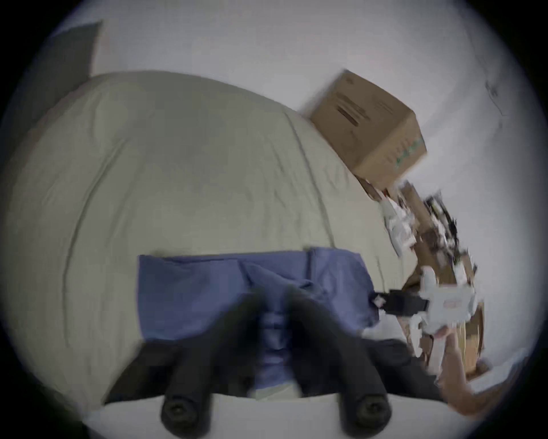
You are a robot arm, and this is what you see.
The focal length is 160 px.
Camera-to-spot at (186, 127) range in inches? Digits only.
12.3
What distance is the spot at (167, 292) from the camera at in inches? Digits only.
5.7
The spot at (355, 225) is how far from the camera in inches? Digits only.
18.6
Compute the depth of the spot at (390, 268) in camera coordinates. (in inches) Digits only.
19.1
Estimate, in the real 3D scene, the distance from the spot at (375, 252) to the spot at (180, 192). (in inches) Digits only.
22.1
How far is the spot at (303, 125) from where the picture was taken in inches? Digits only.
31.9
Of the spot at (180, 192) and the spot at (375, 252), which lies nearer to the camera?
spot at (180, 192)
How long would a straight line from the spot at (355, 225) to the spot at (167, 292) be in inches? Digits only.
19.7
